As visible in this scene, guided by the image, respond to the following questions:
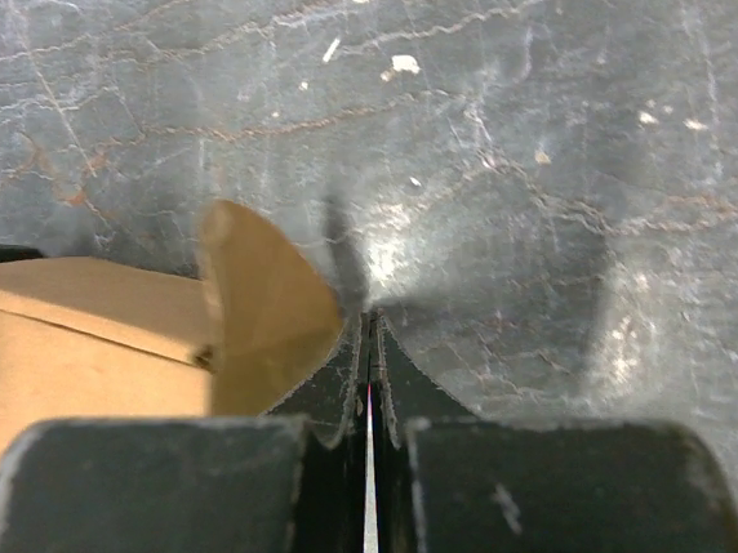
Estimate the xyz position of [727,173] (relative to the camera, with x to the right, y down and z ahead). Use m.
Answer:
(0.085, -0.024, 0.116)

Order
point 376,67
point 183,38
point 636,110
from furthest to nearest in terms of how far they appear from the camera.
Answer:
point 183,38 > point 376,67 > point 636,110

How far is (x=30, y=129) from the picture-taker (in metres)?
0.19

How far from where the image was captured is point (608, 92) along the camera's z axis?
12.3 centimetres

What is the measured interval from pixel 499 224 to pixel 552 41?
4.8 cm

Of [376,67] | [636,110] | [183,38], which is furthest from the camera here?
[183,38]

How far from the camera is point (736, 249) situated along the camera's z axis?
118mm

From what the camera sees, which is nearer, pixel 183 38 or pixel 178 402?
pixel 178 402

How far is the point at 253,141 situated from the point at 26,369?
9.1 cm

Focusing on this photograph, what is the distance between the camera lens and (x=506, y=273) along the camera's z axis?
13.8 cm

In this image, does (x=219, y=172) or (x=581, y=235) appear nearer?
(x=581, y=235)

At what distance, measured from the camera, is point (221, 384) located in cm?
11.8

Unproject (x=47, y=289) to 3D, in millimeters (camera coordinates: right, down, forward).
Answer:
(-91, 4, 143)

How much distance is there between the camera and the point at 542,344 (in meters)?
0.14

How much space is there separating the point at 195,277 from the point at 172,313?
41mm

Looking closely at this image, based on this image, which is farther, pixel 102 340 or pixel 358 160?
pixel 358 160

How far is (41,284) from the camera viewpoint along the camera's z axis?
0.15 meters

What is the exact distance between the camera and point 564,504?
31mm

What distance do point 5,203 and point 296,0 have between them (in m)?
0.15

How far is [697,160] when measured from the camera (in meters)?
0.12

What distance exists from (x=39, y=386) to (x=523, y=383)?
132 mm

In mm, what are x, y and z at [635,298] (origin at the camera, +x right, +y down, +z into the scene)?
(68, 6, 127)

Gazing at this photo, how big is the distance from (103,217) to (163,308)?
70 millimetres
